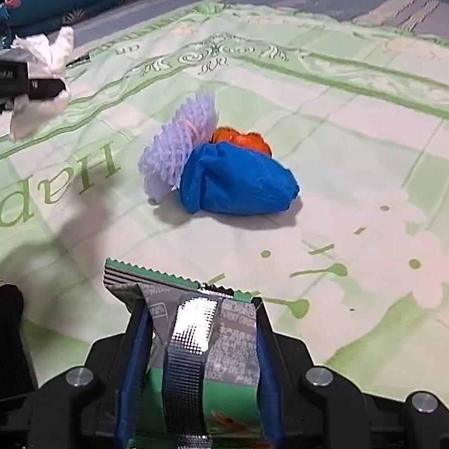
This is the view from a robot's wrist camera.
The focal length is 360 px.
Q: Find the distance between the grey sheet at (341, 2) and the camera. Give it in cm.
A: about 104.6 cm
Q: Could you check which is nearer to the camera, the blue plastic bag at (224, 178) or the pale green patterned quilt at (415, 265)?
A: the pale green patterned quilt
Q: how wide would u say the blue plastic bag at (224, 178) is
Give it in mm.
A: about 54 mm
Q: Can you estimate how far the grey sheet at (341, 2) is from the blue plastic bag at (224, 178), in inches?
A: about 46.0 in
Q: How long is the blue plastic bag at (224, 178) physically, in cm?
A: about 9.6 cm
